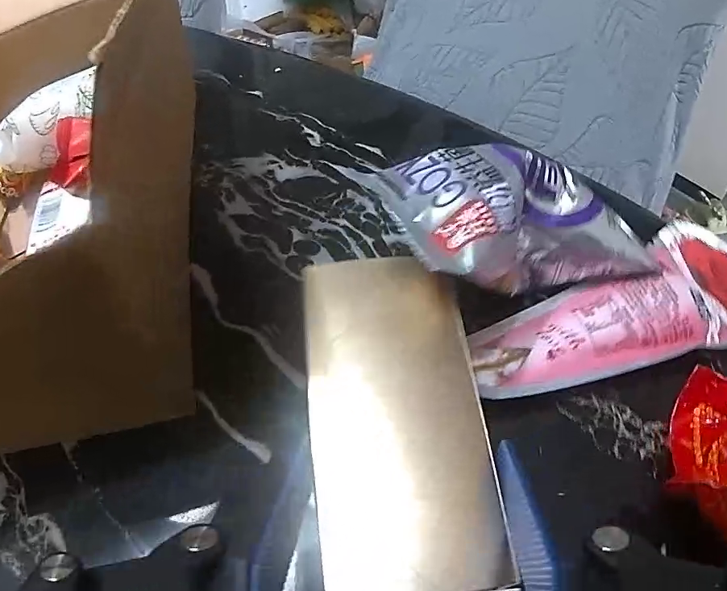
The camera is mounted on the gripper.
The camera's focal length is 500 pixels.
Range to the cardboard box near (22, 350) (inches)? 4.3 in
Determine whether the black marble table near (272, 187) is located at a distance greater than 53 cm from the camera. no
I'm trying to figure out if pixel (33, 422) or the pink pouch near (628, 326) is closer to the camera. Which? pixel (33, 422)
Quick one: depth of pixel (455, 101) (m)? 0.544 m
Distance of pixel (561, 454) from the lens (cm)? 14.8 cm
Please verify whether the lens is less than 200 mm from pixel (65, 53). no
